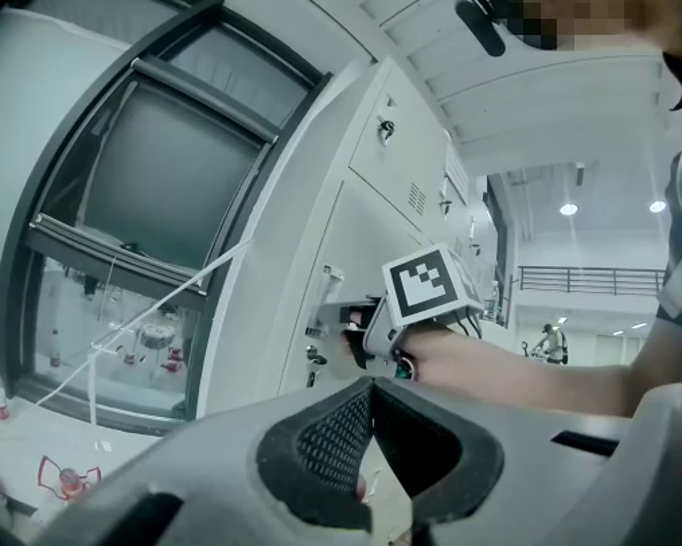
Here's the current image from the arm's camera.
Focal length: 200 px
Tell me how far into the scene point (357, 136) sits, measured from the camera. Reply in plain English.
The distance from the camera to point (357, 136) is 34.6 centimeters.
Which is closer to the camera if you compare point (494, 151) and point (521, 314)? Reply in plain English.
Of point (494, 151) and point (521, 314), nearest the camera position is point (494, 151).
farther from camera: point (374, 127) or point (494, 207)? Reply in plain English.
Of the two, point (374, 127) and point (494, 207), the farther is point (494, 207).
